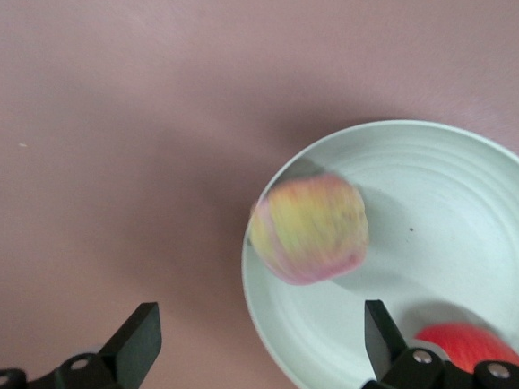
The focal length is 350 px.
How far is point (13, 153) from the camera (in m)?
0.376
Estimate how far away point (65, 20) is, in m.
0.331
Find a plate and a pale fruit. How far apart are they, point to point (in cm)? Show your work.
Plate: at (462, 206), depth ≈ 23.3 cm
Pale fruit: at (309, 229), depth ≈ 21.4 cm
Gap across the image ≈ 10.6 cm
Depth gap = 23.3 − 21.4 = 1.9 cm
Distance = √(gap across the image² + depth gap²) = √(10.6² + 1.9²) = 10.8 cm
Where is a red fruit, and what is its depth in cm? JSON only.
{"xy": [462, 350], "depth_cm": 19.8}
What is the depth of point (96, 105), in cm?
33.1
